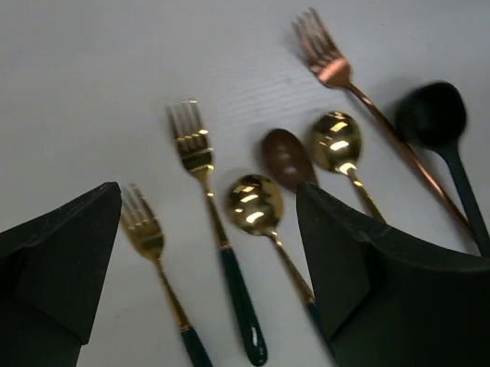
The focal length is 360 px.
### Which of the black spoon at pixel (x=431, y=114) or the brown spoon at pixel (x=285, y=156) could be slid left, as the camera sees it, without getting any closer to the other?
The brown spoon.

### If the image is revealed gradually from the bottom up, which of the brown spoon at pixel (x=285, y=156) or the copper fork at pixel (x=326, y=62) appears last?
The copper fork.

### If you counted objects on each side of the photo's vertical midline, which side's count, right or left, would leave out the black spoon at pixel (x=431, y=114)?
Left.

